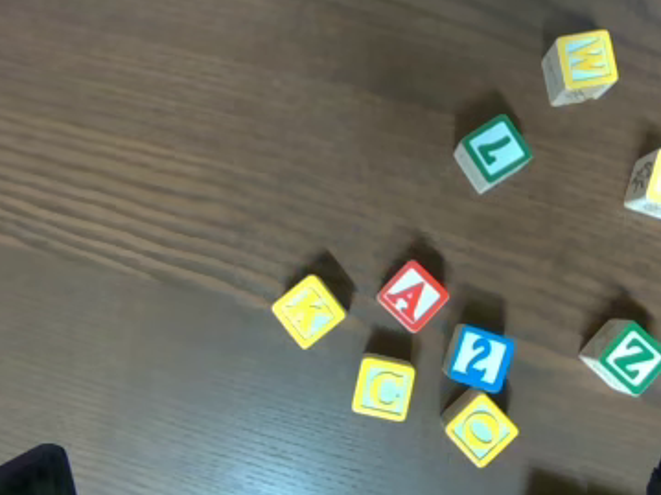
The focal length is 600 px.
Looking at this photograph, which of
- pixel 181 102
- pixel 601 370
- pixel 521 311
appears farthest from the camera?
pixel 181 102

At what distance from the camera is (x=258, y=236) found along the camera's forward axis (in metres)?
0.363

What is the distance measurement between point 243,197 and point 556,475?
0.248 meters

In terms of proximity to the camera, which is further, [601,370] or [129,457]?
[129,457]

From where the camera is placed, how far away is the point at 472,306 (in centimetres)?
35.1

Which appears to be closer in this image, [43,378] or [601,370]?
[601,370]

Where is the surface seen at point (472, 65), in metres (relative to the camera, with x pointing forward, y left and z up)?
(0.364, -0.086, 0.111)

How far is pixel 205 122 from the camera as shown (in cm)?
37.2

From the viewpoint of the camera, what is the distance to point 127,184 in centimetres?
37.1

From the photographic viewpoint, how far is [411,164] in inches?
14.20

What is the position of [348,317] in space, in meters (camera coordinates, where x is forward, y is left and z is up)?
(0.355, -0.011, -0.042)

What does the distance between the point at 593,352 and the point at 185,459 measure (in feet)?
0.802

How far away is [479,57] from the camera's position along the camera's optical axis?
36.4 cm

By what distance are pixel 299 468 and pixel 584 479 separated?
16.7 cm

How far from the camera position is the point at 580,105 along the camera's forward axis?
1.171 feet

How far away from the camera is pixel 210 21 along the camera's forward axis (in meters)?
0.377

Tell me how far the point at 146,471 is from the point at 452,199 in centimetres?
24.4

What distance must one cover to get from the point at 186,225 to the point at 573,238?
0.232 metres

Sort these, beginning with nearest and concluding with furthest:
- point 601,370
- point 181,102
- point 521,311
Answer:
point 601,370 < point 521,311 < point 181,102

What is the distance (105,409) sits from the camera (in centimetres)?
36.0

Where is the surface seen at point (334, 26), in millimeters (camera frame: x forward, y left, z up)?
(372, -3, 135)

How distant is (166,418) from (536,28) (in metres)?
0.325
